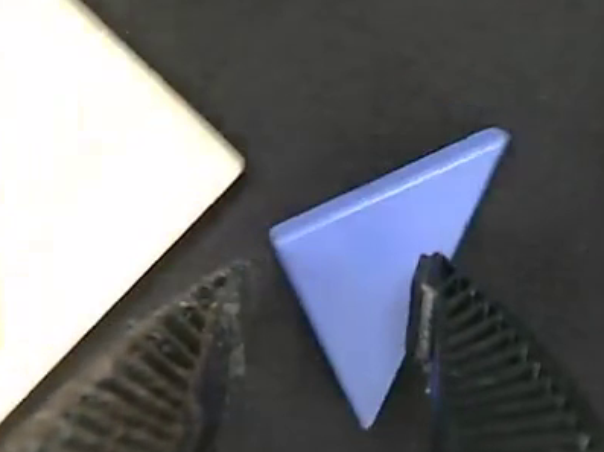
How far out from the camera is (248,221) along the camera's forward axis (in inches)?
5.48

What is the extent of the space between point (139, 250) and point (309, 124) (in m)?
0.042

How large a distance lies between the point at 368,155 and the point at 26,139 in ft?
0.214

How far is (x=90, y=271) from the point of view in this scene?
0.453 feet

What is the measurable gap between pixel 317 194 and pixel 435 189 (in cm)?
2.4

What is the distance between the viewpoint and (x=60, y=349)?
0.142 metres

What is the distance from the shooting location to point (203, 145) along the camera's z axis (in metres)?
0.132

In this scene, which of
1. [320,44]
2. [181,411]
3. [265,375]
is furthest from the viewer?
[265,375]

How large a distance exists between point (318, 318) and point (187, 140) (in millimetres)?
43

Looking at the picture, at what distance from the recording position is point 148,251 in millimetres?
138

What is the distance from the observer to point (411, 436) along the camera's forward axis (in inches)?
6.29

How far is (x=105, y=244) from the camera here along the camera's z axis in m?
0.137

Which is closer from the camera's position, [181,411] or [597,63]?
[181,411]

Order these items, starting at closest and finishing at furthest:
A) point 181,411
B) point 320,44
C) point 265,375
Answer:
point 181,411, point 320,44, point 265,375

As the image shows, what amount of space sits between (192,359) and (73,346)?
49mm

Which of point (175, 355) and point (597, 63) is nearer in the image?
point (175, 355)

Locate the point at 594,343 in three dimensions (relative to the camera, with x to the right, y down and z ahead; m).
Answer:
(0.066, 0.027, 0.158)

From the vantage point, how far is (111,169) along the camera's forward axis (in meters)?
0.132

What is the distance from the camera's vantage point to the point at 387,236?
13.1 centimetres

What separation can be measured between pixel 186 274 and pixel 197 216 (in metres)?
0.013

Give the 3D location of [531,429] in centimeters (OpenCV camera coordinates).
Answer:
(3.0, 2.6, 9.0)

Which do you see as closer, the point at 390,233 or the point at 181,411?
the point at 181,411

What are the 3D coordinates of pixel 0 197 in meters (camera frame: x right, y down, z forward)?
(-0.057, -0.006, 0.131)
